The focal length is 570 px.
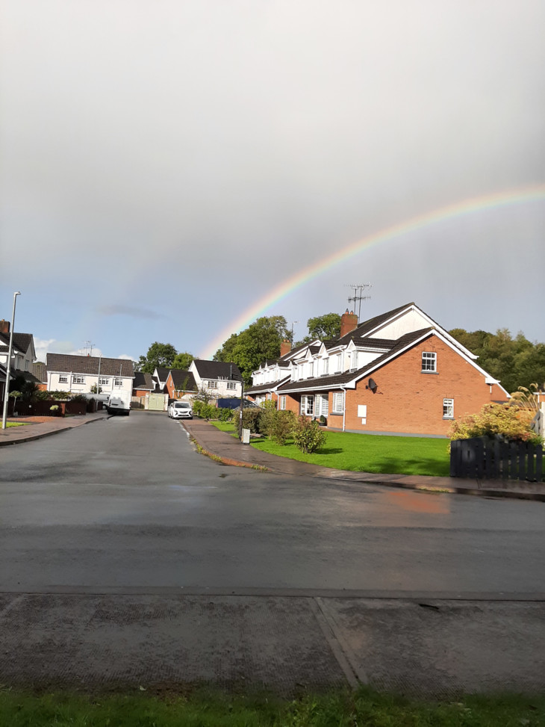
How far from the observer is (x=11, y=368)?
56.1m

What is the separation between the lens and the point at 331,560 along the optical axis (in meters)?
6.79

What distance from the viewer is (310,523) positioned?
29.5ft

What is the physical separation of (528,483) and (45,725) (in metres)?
14.4

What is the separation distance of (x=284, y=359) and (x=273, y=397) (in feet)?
29.9

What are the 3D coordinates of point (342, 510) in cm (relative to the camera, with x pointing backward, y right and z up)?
(-1031, 126, -266)

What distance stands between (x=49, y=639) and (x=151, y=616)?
85 centimetres

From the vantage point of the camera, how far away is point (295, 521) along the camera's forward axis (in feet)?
29.9

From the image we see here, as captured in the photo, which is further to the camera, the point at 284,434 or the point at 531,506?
the point at 284,434

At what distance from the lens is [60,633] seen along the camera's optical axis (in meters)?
4.36

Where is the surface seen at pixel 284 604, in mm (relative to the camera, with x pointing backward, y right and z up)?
(-5203, 106, -2192)

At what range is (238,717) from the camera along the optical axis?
320 cm

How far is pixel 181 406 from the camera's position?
198 feet

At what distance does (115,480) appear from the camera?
13.3 m

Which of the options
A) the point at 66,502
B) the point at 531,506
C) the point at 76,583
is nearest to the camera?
the point at 76,583

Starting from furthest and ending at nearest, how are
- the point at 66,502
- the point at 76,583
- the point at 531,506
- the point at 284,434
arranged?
1. the point at 284,434
2. the point at 531,506
3. the point at 66,502
4. the point at 76,583

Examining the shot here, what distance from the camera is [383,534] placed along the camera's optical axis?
27.6 feet

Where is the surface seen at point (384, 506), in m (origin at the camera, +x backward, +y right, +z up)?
(-11.03, 2.17, -2.76)

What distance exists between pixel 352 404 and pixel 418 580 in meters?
29.8

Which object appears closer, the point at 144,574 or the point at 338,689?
the point at 338,689

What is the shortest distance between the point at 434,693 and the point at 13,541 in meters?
5.52

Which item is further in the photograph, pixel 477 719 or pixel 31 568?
pixel 31 568

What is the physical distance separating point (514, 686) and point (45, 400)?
160 feet
